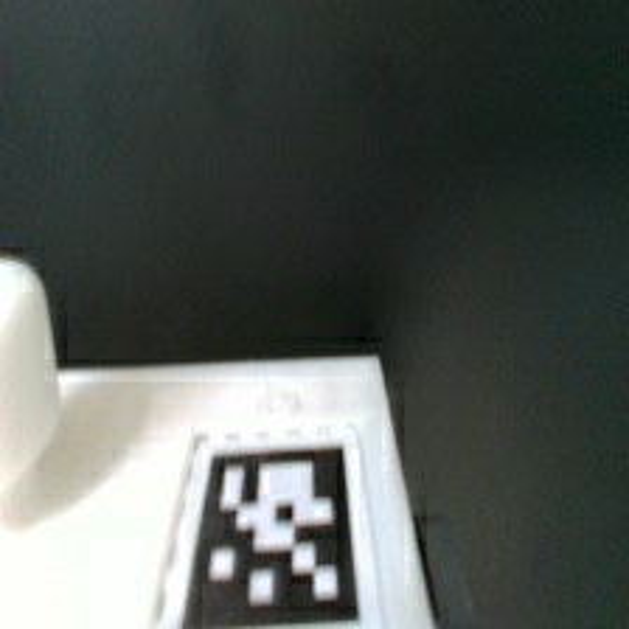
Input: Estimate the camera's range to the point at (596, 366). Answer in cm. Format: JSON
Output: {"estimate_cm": 10.3}
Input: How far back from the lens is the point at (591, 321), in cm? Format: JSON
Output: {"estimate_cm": 10.0}
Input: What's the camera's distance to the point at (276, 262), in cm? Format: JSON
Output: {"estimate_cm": 9.7}
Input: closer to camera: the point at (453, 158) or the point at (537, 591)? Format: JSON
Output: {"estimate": "point at (453, 158)"}
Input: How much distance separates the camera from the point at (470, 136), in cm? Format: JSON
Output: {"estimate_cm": 9.2}
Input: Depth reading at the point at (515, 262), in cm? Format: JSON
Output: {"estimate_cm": 9.7}
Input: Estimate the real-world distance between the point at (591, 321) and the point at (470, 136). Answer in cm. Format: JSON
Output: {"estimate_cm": 3.8}
